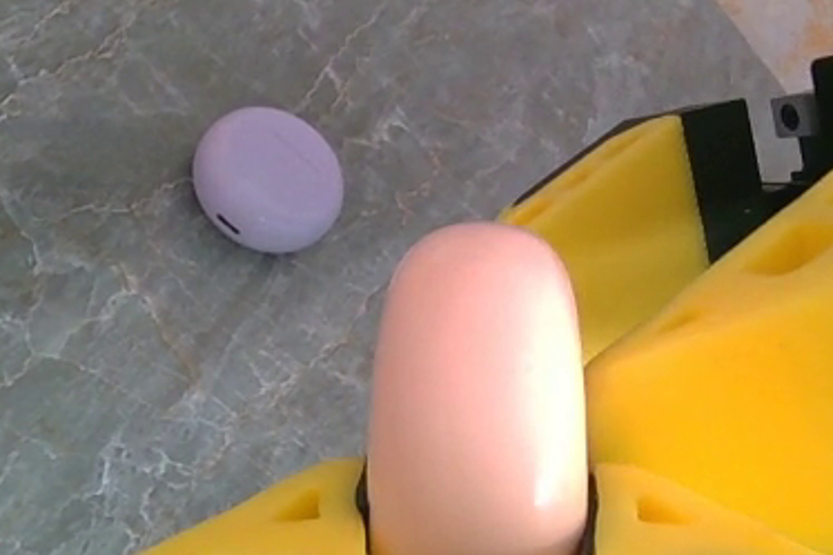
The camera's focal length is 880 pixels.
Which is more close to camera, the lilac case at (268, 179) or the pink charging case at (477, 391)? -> The pink charging case
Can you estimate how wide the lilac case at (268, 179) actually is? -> 0.048 m
